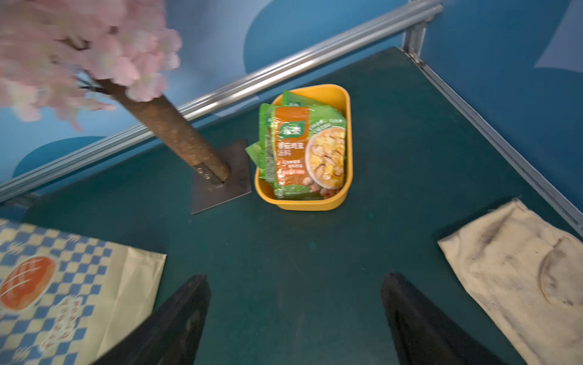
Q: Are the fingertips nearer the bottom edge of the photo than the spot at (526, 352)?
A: No
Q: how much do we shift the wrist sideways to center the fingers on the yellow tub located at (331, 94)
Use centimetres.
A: Right by 7.7 centimetres
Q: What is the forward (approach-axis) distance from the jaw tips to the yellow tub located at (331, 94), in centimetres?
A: About 38.0 centimetres
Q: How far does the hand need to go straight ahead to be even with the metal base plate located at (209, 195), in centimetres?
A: About 31.9 centimetres
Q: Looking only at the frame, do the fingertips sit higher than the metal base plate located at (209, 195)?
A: No
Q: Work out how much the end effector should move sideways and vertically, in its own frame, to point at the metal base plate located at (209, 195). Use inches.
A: Left by 7.3 inches, down by 6.2 inches
